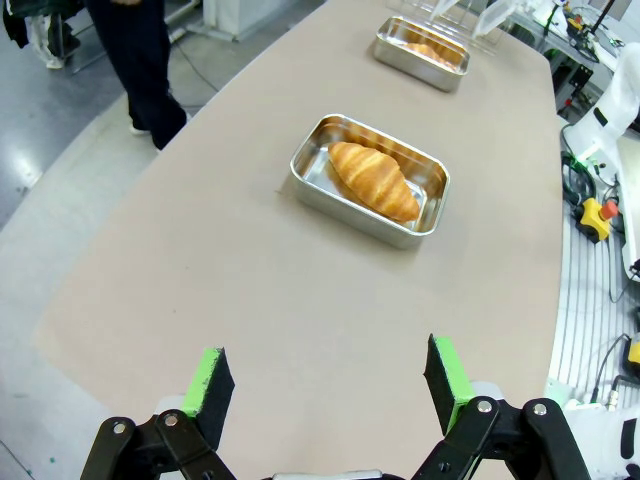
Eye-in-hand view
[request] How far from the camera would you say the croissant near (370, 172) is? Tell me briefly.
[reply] Roughly 431mm.
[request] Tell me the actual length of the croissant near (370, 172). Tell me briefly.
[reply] Probably 142mm.
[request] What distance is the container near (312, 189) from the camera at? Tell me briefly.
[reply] Close to 415mm.
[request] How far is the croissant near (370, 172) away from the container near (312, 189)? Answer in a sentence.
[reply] I'd say 76mm.
